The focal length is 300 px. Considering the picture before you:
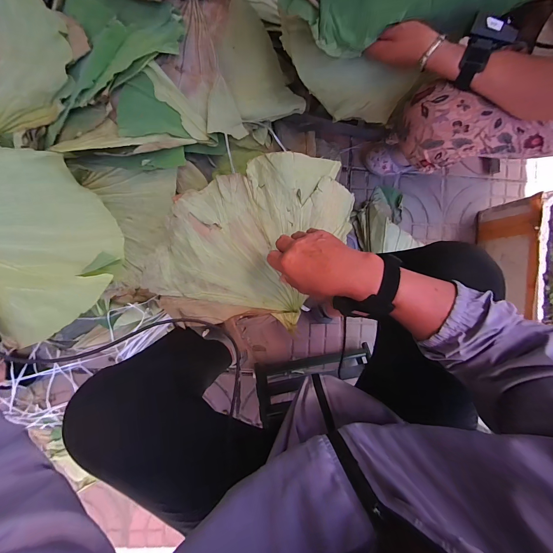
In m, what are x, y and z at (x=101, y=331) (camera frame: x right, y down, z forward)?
(-0.486, 0.154, 0.843)

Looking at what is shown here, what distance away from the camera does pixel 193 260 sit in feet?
1.879

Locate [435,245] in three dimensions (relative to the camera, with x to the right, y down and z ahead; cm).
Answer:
(27.2, -5.3, 51.9)

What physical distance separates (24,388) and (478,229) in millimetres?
1418

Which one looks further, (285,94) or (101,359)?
(101,359)

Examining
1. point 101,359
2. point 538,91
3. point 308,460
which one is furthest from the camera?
point 101,359

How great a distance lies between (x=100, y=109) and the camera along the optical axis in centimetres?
67.9

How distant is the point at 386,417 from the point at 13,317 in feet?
1.757

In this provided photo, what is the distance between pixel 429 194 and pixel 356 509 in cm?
94.5

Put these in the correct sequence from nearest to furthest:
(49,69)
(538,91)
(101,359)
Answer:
(538,91), (49,69), (101,359)

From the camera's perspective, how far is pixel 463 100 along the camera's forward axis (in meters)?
0.491

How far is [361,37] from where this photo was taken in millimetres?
491

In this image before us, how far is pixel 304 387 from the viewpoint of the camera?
52.9 centimetres

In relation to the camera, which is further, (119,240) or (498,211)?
(498,211)

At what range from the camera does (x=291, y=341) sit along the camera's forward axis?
3.016 ft

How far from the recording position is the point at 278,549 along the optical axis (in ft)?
0.757

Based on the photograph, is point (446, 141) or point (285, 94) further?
point (285, 94)

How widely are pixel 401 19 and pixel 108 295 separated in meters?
0.866

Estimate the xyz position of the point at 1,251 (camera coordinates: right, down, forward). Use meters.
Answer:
(-0.397, -0.035, 0.437)

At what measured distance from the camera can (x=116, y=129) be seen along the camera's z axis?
2.206 ft

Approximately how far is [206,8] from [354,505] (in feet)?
3.333

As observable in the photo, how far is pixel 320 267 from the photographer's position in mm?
396

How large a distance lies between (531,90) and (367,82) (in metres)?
0.273
